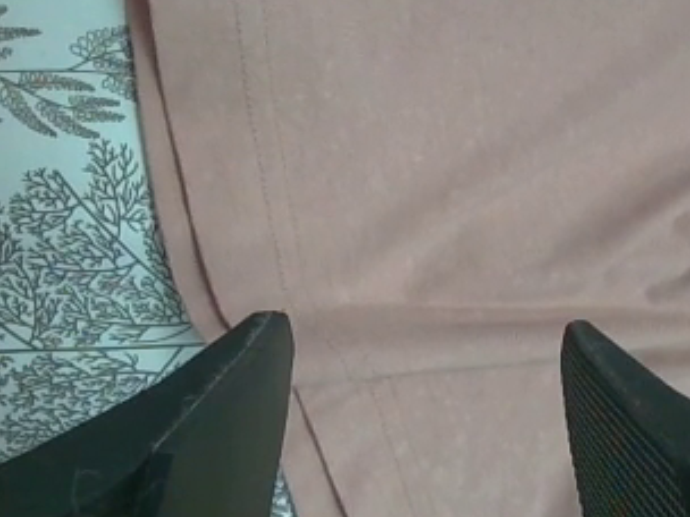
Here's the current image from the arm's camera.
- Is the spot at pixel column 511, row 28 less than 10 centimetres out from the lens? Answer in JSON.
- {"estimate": false}
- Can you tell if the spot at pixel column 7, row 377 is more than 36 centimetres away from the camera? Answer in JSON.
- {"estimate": false}
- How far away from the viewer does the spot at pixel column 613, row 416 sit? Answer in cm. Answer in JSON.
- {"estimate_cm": 10.1}
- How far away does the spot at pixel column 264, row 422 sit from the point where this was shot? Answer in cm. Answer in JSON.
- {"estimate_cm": 13.2}
